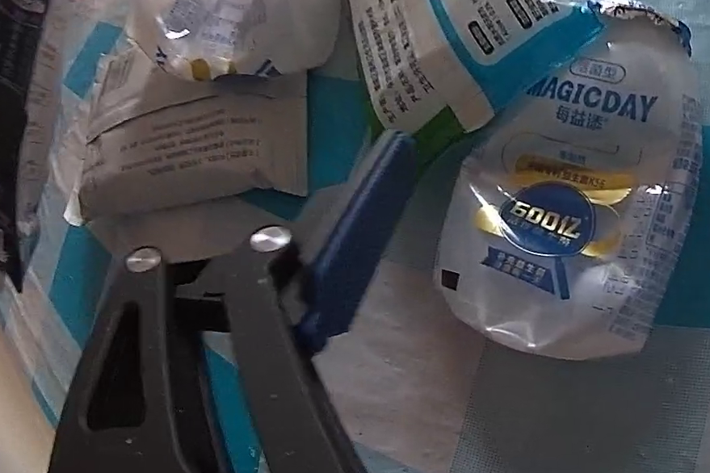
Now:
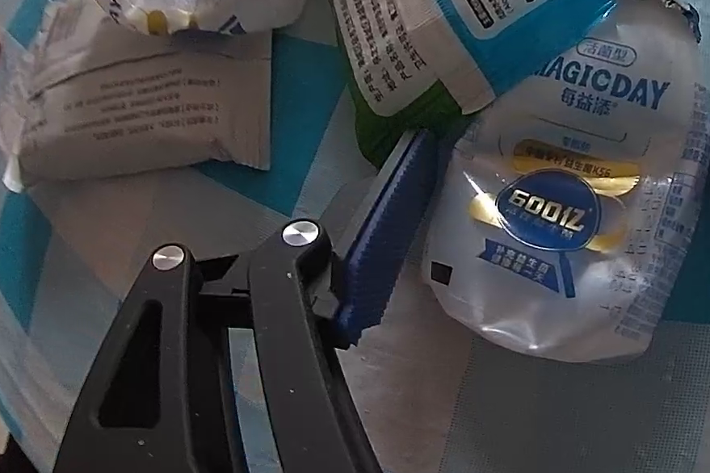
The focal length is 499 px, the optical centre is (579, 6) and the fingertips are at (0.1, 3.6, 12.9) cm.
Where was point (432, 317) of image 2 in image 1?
[446, 320]
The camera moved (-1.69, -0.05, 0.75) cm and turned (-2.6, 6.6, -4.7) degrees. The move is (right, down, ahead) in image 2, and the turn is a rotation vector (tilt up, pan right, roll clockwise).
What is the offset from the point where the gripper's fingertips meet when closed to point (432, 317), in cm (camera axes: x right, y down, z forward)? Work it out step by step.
Match in image 1: (446, 320)
Lens distortion: significant, but it mostly cancels in the depth
Corrected for the turn = (446, 320) rotated by (2.6, -6.6, 4.7) degrees = (362, 287)
Disparity in x = 362 − 432 = -70 px
Pixels from centre = 362 − 579 = -217 px
Depth = (focal length × move right − pixels from centre × move ahead) / disparity = (499 × (-1.69) − (-217) × 0.75) / (-70) = (-843.31 − (-162.75)) / (-70) = -680.56 / (-70) = 9.7 cm
Right of the camera ≈ -3.4 cm
Down from the camera ≈ 7.3 cm
From the fingertips = (right, down, depth) − fingertips = (-3.4, 7.3, 9.7) − (0.1, 3.6, 12.9) = (-3.5, 3.7, -3.2) cm
Between the fingers? no
